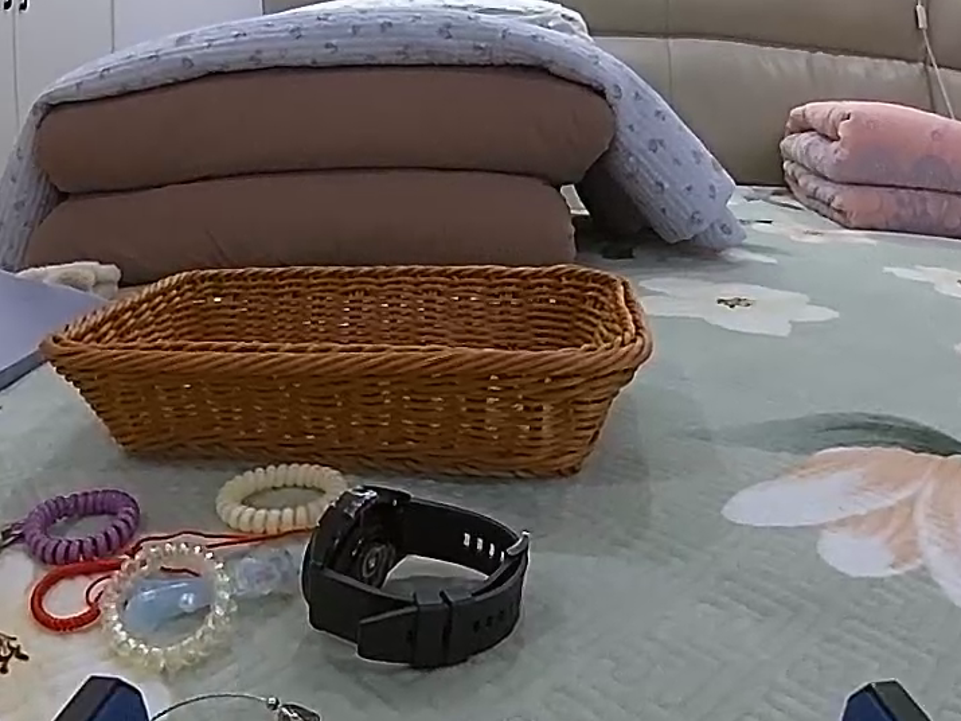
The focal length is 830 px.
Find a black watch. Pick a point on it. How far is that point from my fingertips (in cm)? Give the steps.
Where the fingertips would meet: pixel (509, 677), depth ≈ 12.9 cm
Black watch: pixel (367, 533), depth ≈ 26.4 cm
Ahead = object depth − fingertip depth = 26.4 − 12.9 = 13.5 cm
Right of the fingertips ≈ -4.5 cm
Down from the fingertips ≈ -1.0 cm
Total distance = √(ahead² + right² + down²) = √(13.5² + (-4.5)² + (-1.0)²) = 14.3 cm
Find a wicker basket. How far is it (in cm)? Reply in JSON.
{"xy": [434, 370], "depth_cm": 32.4}
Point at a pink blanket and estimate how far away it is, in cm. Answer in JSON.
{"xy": [838, 139], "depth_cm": 127.5}
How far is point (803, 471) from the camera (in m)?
0.368
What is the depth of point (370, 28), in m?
0.760
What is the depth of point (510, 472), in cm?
36.8
